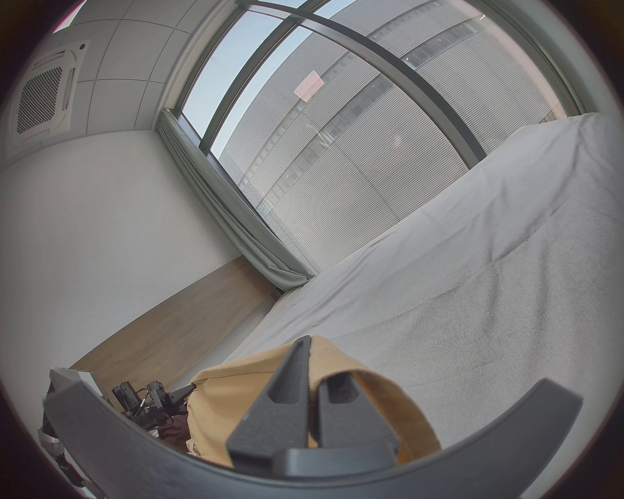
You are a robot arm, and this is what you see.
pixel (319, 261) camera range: 125.1 cm.
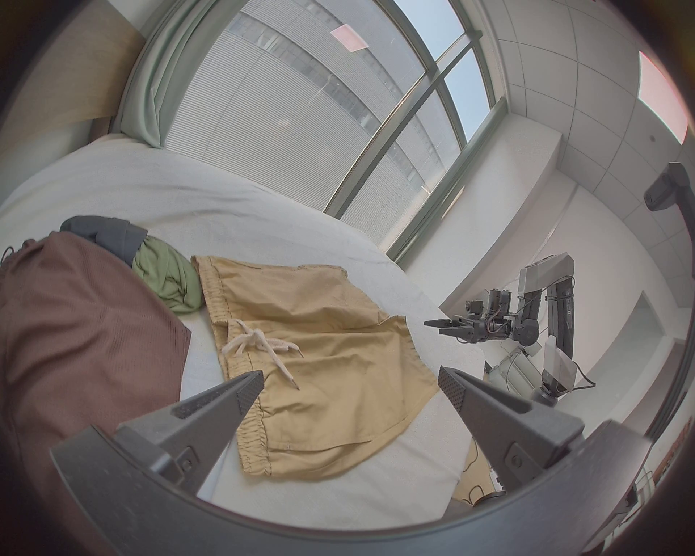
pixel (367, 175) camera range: 139.3 cm.
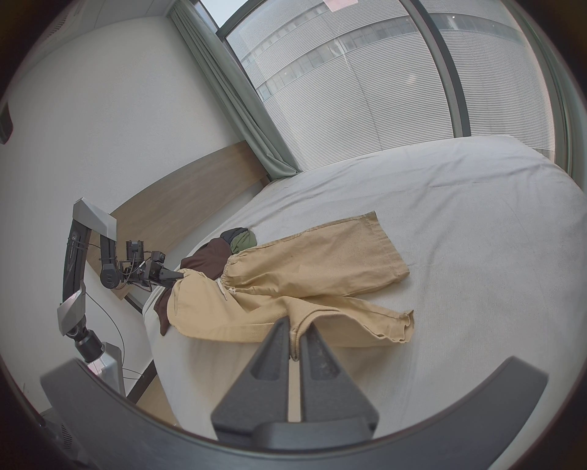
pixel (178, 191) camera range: 86.5 cm.
